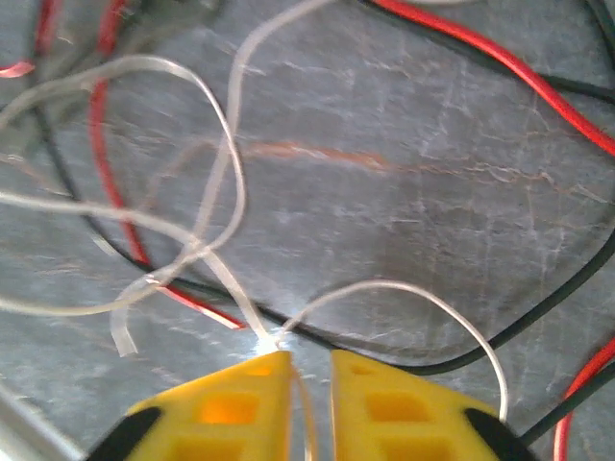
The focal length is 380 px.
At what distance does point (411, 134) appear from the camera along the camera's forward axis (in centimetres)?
12.7

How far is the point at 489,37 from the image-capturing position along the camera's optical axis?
0.384 feet

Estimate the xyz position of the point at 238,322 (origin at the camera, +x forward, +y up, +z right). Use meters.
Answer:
(0.153, -0.039, -0.030)

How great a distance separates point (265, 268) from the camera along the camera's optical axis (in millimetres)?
147

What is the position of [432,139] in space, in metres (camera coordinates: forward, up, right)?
(0.125, 0.029, 0.041)

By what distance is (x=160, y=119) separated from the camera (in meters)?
0.15

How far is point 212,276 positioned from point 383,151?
3.31 inches

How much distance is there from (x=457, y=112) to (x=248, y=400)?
105 mm

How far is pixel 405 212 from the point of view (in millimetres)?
130

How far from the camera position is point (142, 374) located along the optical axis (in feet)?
0.56

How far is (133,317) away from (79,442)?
78 millimetres

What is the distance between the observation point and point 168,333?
164 mm

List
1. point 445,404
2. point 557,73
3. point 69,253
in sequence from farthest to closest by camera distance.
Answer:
point 69,253 > point 557,73 > point 445,404

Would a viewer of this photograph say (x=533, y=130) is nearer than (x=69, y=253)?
Yes

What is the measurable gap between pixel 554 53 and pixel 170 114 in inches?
5.42

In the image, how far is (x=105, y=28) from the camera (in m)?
0.15

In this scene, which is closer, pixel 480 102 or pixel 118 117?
pixel 480 102
